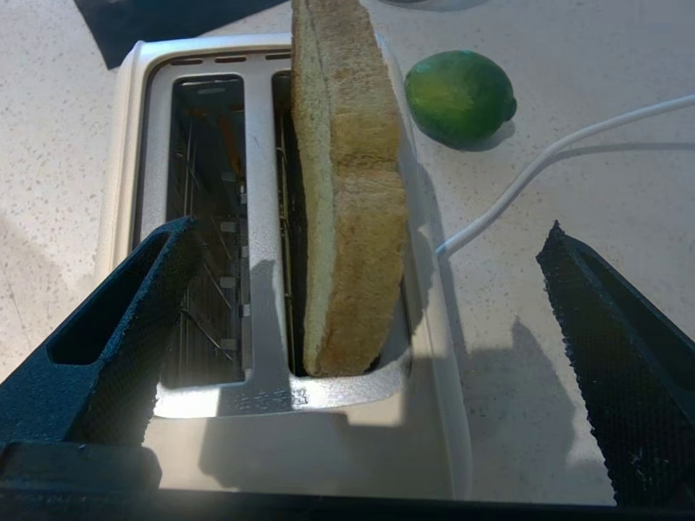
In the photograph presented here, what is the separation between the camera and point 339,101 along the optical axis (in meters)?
0.113

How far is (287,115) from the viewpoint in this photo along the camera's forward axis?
19.5 cm

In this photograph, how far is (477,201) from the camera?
376 mm

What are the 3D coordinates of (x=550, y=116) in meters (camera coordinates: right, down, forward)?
(0.177, -0.126, 0.411)

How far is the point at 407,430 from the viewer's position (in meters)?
0.142

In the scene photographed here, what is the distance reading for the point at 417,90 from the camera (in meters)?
0.358

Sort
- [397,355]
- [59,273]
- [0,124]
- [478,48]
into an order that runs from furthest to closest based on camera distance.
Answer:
[478,48]
[0,124]
[59,273]
[397,355]

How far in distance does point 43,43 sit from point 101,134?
4.68 inches

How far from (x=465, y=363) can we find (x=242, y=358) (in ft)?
0.697

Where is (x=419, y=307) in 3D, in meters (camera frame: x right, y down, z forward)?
(0.024, 0.016, 0.158)

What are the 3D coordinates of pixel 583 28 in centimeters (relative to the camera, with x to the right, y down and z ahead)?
(22.3, -21.9, 44.3)

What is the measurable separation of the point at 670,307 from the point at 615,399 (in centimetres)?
32.6

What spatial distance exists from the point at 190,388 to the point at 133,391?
6.5cm

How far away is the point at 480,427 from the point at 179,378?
0.226 m

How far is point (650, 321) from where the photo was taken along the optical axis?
0.295 ft

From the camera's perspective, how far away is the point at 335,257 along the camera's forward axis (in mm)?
108

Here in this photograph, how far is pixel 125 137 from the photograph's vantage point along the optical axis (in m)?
0.177

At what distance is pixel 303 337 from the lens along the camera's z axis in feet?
0.517

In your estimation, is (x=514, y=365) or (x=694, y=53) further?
(x=694, y=53)

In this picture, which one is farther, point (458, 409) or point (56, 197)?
point (56, 197)

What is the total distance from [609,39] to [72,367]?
1.706ft

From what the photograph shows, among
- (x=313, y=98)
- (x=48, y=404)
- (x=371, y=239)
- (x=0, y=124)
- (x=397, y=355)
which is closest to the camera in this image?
(x=48, y=404)

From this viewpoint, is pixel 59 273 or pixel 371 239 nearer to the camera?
pixel 371 239
